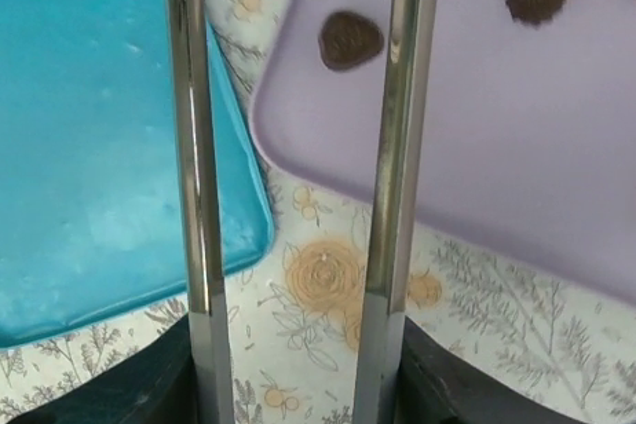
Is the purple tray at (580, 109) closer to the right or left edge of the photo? Right.
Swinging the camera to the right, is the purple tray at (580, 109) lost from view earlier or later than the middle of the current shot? Later.
